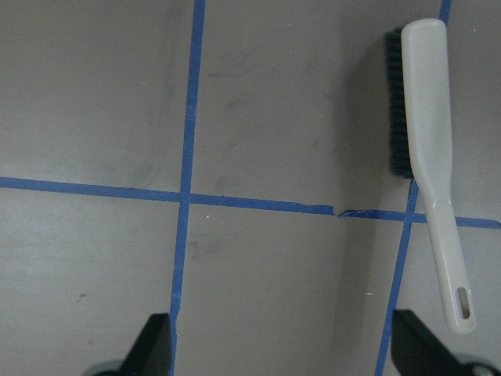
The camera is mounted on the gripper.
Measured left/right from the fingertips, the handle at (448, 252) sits 157 mm right.
